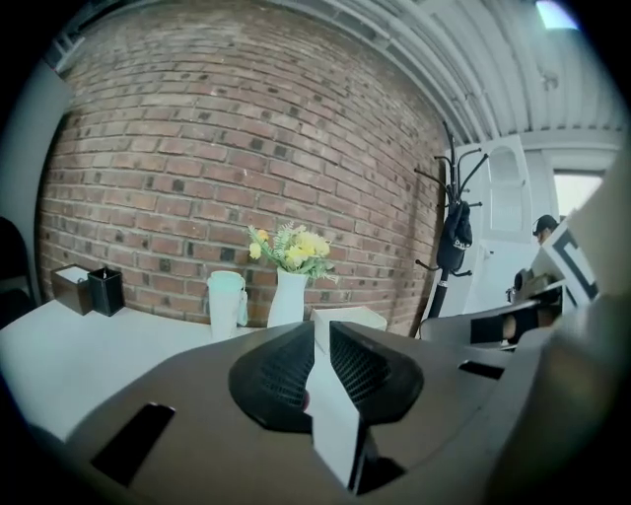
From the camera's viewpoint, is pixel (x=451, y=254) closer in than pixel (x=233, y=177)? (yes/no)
No
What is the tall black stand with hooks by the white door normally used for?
It is used for hanging up coats, bags and hats.
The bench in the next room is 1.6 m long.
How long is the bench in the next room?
1.6 m
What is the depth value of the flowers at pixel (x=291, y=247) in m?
The flowers at pixel (x=291, y=247) sit about 0.327 m away.
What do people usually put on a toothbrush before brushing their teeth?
Toothpaste
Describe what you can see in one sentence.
A gripper with black ridged fingers is in front of a brick wall, with flowers in a white vase, a pale cylindrical container and small boxes nearby, and a coat rack and a person off to the right.
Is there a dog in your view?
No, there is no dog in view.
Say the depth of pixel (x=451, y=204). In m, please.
Depth: 0.509 m.
